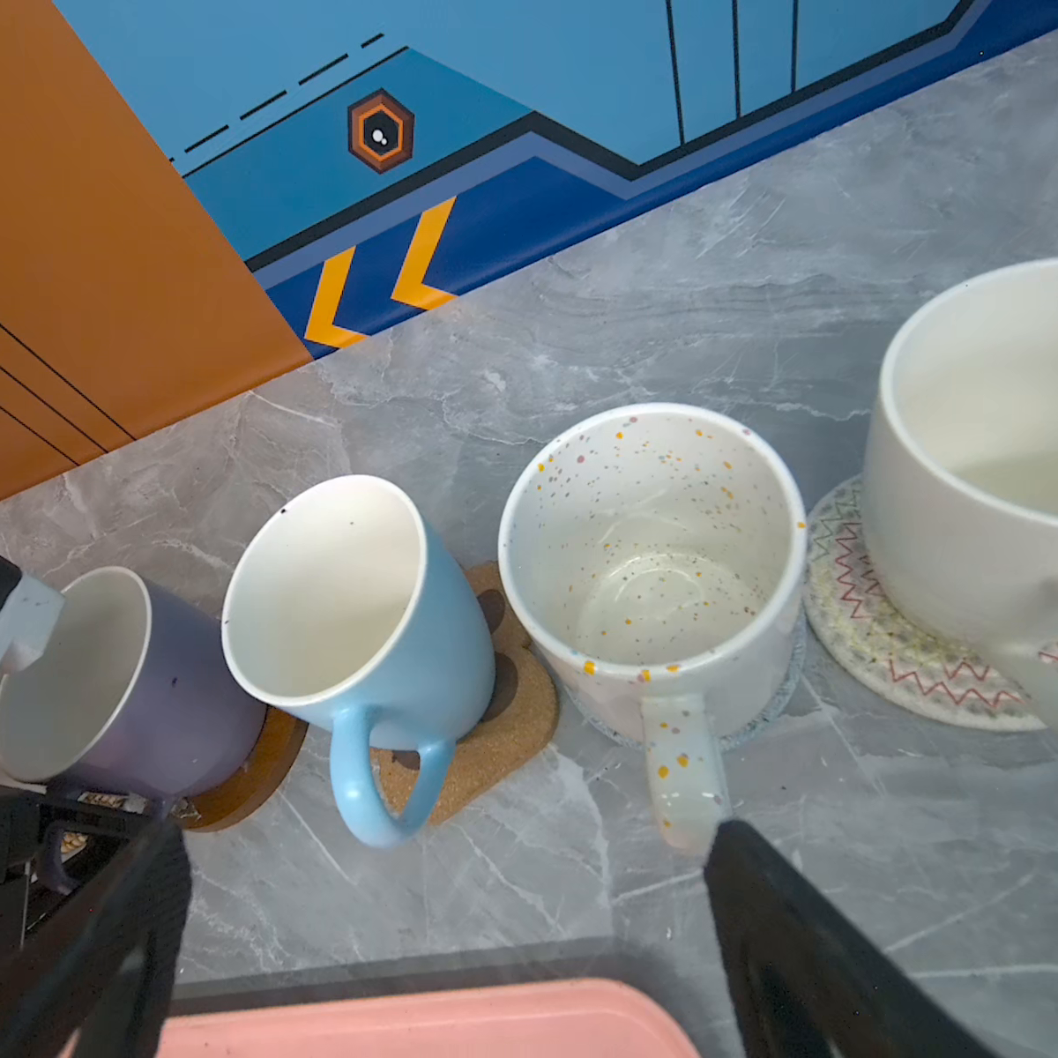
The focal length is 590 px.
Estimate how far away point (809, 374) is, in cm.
30.1
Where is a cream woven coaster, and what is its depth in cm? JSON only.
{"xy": [893, 642], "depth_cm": 22.2}
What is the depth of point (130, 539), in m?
0.463
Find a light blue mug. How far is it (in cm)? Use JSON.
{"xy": [362, 605], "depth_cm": 26.0}
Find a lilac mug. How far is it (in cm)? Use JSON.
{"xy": [170, 697], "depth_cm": 25.0}
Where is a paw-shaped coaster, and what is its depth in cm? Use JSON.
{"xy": [501, 733], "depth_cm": 26.4}
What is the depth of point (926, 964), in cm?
18.2
